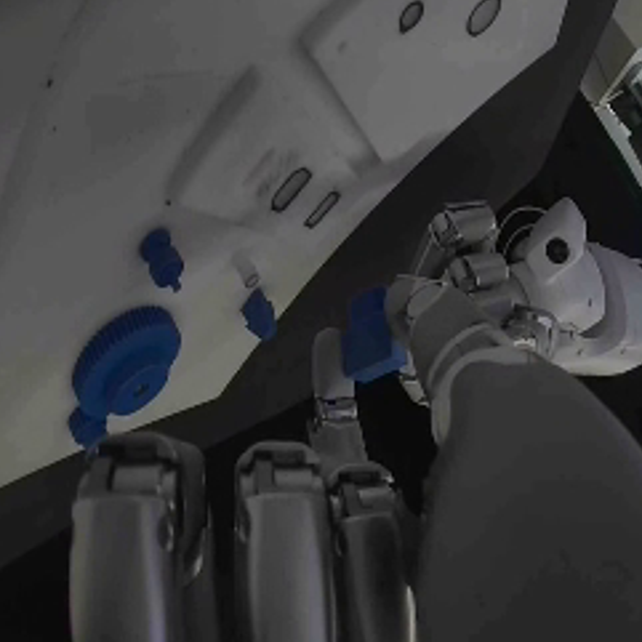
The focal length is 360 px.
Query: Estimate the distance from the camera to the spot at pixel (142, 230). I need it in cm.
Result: around 14.2 cm
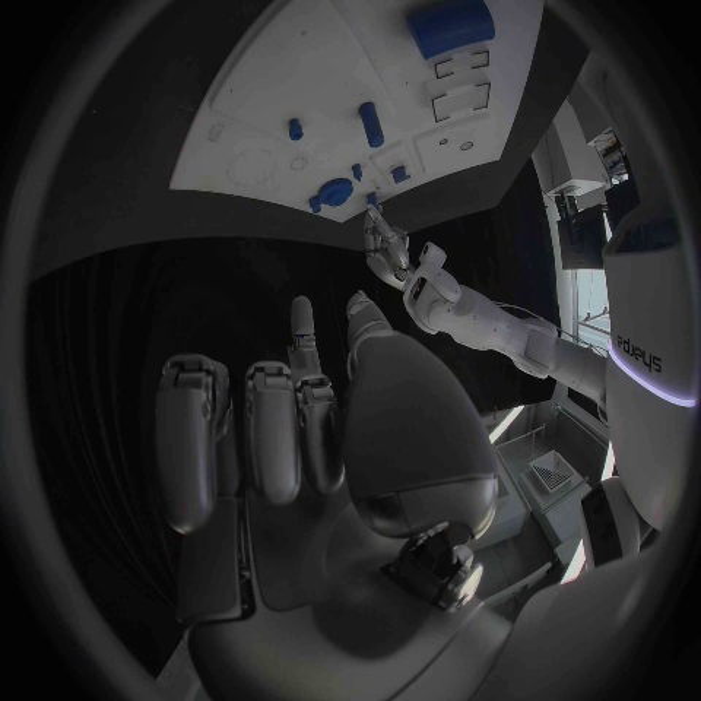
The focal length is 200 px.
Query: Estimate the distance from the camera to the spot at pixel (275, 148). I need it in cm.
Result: around 17.0 cm
